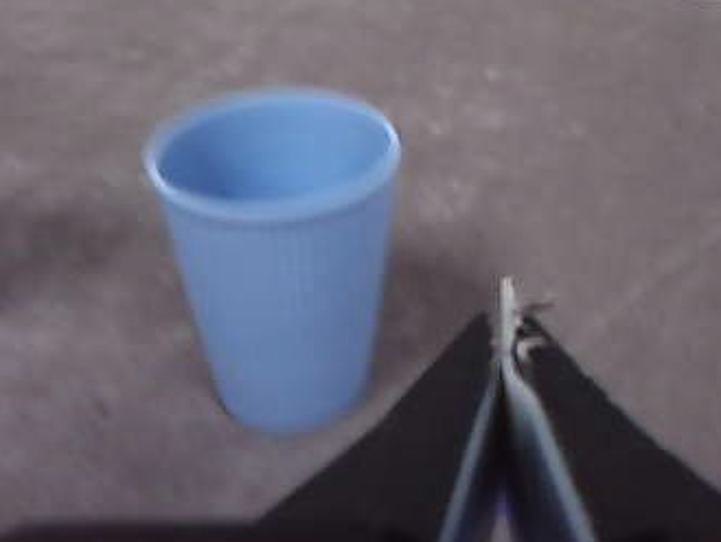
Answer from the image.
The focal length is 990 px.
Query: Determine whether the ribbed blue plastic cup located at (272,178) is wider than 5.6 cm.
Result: yes
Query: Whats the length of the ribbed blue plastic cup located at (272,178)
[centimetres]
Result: It comes to about 12.3 cm.
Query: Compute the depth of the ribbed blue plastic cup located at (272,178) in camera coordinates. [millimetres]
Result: Roughly 379 mm.
